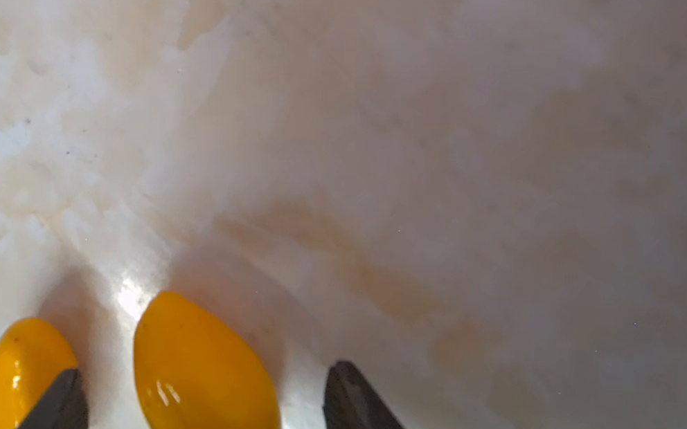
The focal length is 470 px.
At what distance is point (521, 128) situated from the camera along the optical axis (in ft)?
0.338

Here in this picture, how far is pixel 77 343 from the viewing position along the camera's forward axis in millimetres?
115

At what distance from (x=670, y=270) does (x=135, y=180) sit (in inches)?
4.22

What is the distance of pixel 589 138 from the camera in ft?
0.340

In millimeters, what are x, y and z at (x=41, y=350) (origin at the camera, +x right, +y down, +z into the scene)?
(-68, 30, 98)

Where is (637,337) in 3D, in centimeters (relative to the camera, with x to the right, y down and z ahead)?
(5.1, 1.9, 11.1)

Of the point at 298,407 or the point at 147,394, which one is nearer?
the point at 147,394

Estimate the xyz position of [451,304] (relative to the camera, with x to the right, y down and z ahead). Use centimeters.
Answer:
(2.0, 1.6, 11.1)

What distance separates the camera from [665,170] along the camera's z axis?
0.344 ft

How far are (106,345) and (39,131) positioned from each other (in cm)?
5.5

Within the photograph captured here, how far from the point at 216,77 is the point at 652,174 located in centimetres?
8.5

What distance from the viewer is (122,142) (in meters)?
0.104

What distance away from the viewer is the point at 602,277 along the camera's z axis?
109 mm

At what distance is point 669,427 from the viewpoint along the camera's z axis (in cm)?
11.5

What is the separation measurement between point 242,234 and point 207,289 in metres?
0.016

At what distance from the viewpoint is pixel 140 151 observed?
0.104 metres

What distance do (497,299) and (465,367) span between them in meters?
0.015

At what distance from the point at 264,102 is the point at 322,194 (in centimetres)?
2.3

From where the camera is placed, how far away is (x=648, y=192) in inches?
4.16
